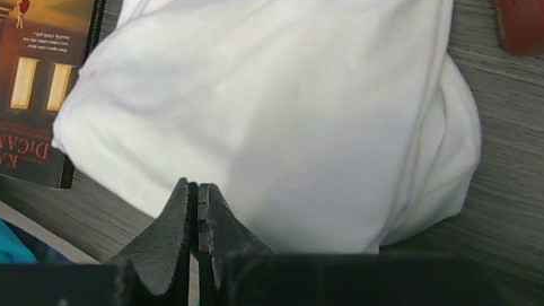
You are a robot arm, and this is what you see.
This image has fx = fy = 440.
Q: Lateral shift needed to align the end effector with the cream-white t-shirt at pixel (298, 58), in centimeters? Just the number. Positive means right.
A: 5.5
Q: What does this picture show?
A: A piece of folded white fabric lies on a grey wood-grain surface beside a dark book, with a black gripper at the bottom of the view.
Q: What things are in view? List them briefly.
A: White cloth, a dark book, a reddish-brown object, something teal, a black gripper and a grey wood-grain surface.
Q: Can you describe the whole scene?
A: A bundle of white cloth takes up most of a grey surface with a wood-grain look. A dark book with red lettering lies on the left, a reddish-brown item is partly visible in the top right corner, and something teal shows at the lower left. The dark jaws of a gripper reach in from the bottom edge.
